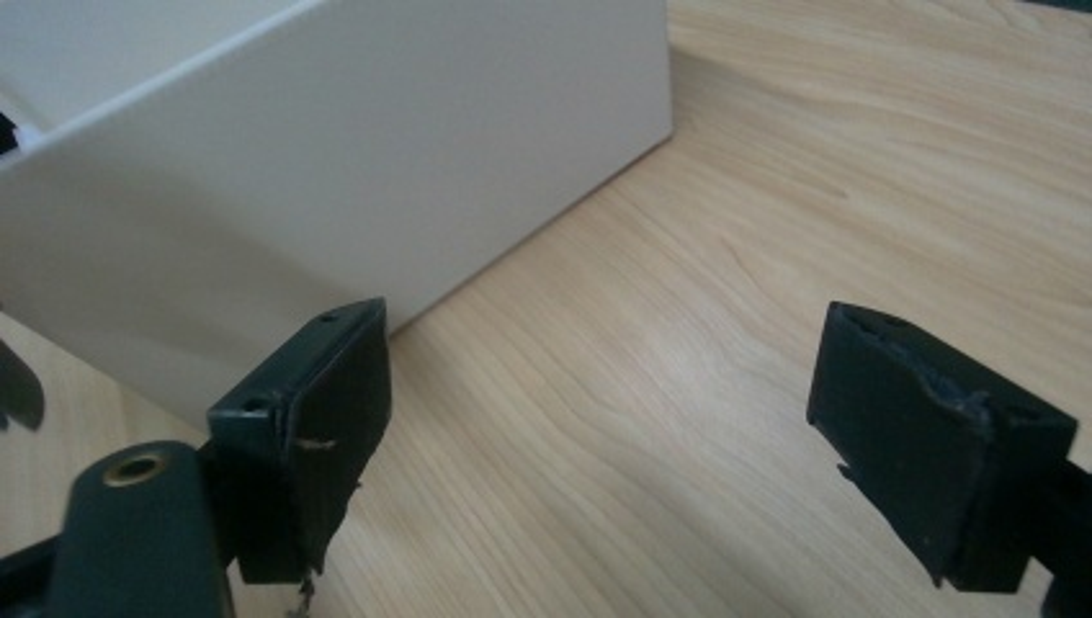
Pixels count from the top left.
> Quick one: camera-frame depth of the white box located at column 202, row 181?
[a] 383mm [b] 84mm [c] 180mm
c
